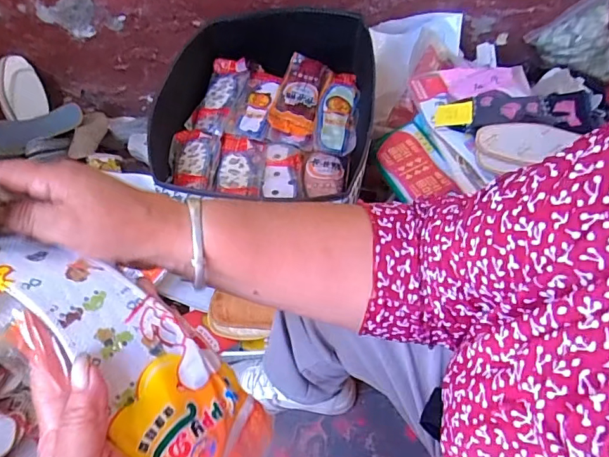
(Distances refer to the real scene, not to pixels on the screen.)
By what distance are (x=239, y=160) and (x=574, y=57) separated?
104.6 cm

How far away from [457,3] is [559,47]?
0.33 metres

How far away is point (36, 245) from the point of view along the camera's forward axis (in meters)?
0.27

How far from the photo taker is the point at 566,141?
0.64m

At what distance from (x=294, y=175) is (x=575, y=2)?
100.7 cm

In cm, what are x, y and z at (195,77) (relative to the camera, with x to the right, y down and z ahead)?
(-23.6, -32.7, 98.5)

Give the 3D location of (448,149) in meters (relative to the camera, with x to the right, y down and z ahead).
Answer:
(0.208, -0.117, 0.702)

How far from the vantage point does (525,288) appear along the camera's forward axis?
0.28 m

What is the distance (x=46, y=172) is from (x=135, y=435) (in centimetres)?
16.4

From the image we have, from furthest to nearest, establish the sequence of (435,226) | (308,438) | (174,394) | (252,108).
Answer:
(252,108) → (308,438) → (435,226) → (174,394)

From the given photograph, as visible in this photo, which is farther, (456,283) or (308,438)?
(308,438)

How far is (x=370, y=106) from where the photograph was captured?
3.048 feet

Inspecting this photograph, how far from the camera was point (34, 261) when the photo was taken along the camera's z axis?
0.26 m

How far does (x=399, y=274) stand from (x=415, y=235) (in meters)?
0.03

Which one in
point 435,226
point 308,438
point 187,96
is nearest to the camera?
point 435,226

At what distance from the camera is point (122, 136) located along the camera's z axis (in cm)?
107.2

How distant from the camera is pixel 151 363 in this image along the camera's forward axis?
0.27m

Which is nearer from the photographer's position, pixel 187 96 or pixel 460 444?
pixel 460 444

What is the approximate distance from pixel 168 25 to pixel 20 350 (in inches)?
39.01

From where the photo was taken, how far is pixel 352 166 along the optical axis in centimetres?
83.5

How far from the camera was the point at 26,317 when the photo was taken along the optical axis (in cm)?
23.8

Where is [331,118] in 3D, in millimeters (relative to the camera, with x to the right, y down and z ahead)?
(48, -204, 864)
